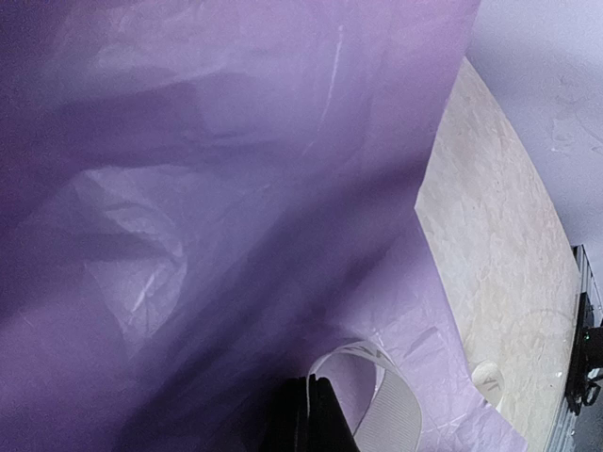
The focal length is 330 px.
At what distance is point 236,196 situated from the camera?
0.15 m

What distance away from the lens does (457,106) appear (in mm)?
309

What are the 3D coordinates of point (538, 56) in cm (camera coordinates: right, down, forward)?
(36.3, -26.1, 37.4)

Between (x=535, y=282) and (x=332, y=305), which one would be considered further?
(x=535, y=282)

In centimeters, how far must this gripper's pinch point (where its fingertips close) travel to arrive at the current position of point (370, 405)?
6.4

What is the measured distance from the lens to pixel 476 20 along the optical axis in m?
0.41

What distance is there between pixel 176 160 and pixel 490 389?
0.26 meters

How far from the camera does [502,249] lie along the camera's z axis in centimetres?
27.2

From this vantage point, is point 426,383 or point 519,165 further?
point 519,165

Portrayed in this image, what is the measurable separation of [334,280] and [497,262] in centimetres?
18.9

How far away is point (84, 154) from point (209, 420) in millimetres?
116

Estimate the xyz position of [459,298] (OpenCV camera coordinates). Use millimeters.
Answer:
(112, 51, 215)

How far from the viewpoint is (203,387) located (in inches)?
4.43

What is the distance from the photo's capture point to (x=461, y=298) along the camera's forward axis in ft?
0.71

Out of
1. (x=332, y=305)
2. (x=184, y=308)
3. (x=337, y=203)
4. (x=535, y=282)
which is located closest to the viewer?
(x=184, y=308)

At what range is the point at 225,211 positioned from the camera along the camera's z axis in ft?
0.46

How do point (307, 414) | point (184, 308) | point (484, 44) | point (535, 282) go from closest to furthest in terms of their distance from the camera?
point (307, 414)
point (184, 308)
point (535, 282)
point (484, 44)

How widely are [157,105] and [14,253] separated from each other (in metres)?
0.09

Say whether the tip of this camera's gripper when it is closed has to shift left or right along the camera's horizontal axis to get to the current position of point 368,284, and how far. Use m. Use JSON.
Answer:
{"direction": "right", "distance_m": 0.034}

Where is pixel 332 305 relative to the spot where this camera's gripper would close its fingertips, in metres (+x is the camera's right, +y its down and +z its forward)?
(0.013, -0.014, 0.058)

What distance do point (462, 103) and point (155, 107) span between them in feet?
1.03

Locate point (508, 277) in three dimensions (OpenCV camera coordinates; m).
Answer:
(0.190, 0.047, 0.265)

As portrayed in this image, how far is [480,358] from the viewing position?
0.21m

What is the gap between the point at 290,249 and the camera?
0.500ft

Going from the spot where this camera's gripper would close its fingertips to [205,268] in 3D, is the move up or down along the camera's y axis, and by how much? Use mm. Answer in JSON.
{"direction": "up", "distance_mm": 34}

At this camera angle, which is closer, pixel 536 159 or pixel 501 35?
pixel 501 35

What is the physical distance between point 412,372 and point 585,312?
0.44 meters
